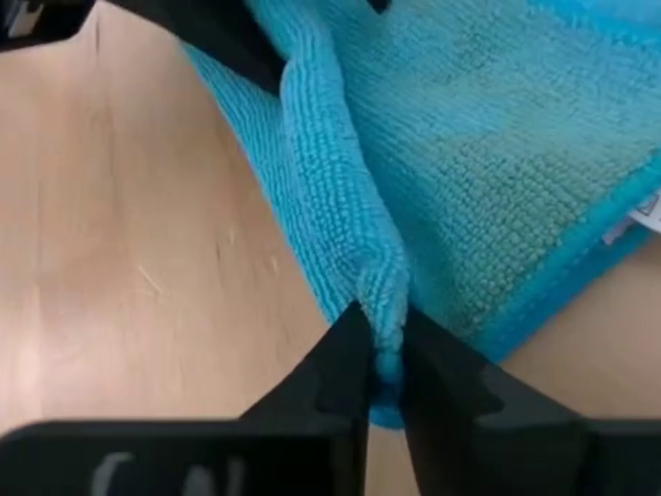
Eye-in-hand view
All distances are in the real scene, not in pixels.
(1) Distance from the point at x=506, y=396 to the point at x=141, y=210?
Solution: 15.2 cm.
(2) Distance from the point at x=413, y=199 to the point at x=210, y=342?
Solution: 7.5 cm.
(3) Distance from the point at x=170, y=295 to the point at x=126, y=331?
Solution: 2.1 cm.
(4) what is distance of the point at x=413, y=199 to the camera
Solution: 12.0 cm.
(5) The point at x=380, y=210 and the point at x=210, y=342: how much farther off is the second one?
Solution: 2.8 cm.
